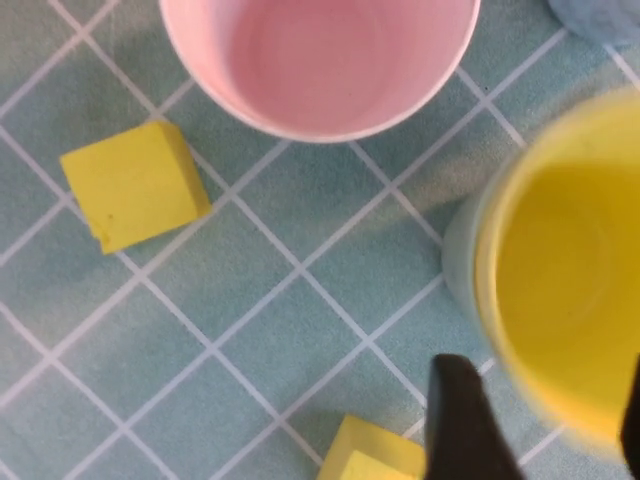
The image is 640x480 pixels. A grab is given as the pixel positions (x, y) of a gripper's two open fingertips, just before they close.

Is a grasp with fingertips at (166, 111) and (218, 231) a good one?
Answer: No

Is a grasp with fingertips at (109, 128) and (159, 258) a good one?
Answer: Yes

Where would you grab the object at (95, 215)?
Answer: [[87, 98], [198, 279]]

